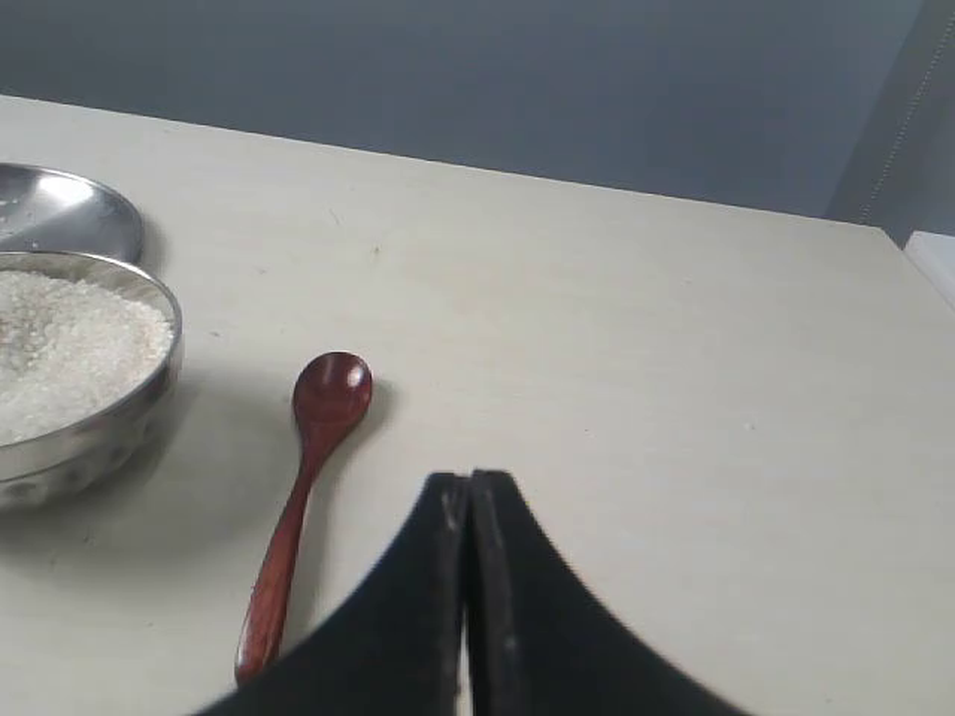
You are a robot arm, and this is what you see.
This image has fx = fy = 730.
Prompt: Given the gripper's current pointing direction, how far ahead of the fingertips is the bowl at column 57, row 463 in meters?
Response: 0.137

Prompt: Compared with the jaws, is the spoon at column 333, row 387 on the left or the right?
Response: left

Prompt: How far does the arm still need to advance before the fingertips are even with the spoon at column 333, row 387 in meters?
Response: 0.242

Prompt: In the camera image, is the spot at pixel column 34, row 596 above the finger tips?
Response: No.

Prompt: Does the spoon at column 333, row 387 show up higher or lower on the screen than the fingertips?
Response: Higher.

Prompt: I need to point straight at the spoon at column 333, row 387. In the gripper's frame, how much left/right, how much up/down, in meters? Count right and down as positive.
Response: (-0.069, 0.089)

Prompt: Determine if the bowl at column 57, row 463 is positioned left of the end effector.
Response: Yes.

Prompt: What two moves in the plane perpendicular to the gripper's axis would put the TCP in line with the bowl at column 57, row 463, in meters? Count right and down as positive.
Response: (-0.150, 0.069)

